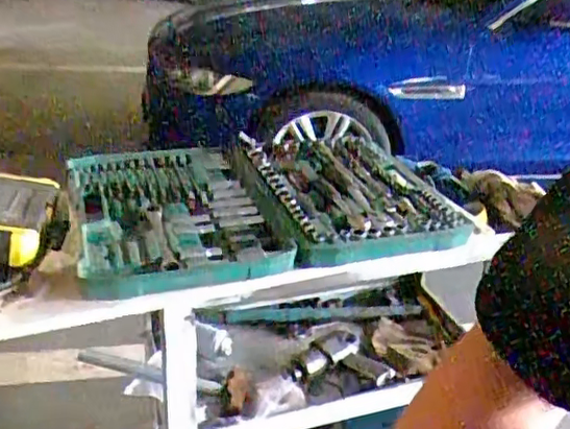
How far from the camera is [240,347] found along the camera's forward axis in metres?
1.391

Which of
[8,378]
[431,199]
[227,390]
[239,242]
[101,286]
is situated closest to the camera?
[101,286]

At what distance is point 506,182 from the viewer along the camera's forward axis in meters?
1.261

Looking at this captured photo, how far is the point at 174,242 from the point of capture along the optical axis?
3.400 feet

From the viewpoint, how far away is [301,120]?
2.484m

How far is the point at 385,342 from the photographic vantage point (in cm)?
143.8

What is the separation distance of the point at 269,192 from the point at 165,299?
281 mm

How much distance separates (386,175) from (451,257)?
23.2 cm

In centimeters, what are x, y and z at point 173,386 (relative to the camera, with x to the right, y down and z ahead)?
(-21.3, 33.0, 120.6)

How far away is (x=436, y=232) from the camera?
104.1 centimetres

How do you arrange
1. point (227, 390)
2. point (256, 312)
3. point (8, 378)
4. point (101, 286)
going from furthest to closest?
point (8, 378) → point (256, 312) → point (227, 390) → point (101, 286)

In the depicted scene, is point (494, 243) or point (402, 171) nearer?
point (494, 243)

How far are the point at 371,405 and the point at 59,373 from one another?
113.8 cm

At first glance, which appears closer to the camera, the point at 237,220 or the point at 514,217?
the point at 237,220

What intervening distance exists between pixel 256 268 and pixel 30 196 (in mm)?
448

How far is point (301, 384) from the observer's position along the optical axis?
1278 millimetres

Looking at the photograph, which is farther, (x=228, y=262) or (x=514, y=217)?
(x=514, y=217)

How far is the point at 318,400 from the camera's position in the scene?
1.237 metres

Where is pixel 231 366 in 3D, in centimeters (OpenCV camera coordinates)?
(-11.3, 32.5, 133.7)

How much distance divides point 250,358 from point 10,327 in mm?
626

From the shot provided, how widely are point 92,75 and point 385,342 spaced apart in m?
0.867

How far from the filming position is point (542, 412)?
0.413m

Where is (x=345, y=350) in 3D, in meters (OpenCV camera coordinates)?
(0.131, 0.293, 1.341)
